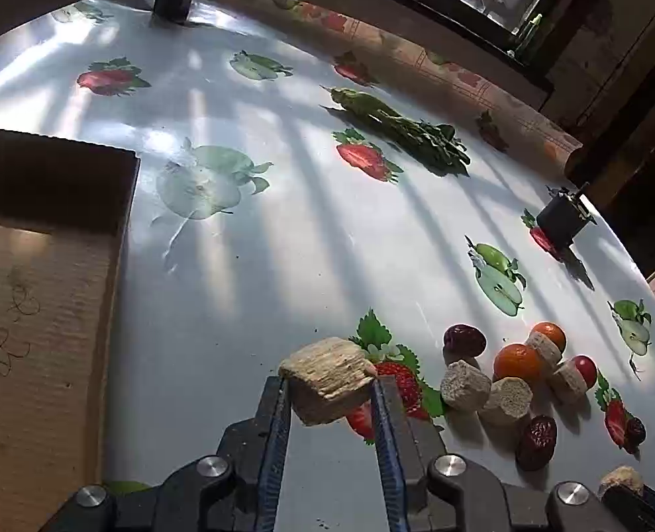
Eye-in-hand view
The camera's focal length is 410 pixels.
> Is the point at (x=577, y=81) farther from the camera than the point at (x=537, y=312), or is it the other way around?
point at (x=577, y=81)
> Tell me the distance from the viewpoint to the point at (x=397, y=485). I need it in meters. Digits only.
0.073
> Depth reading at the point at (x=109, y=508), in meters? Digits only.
0.060
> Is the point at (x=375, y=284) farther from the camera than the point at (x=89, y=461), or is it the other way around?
point at (x=375, y=284)
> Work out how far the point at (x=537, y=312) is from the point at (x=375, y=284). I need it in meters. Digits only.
0.187
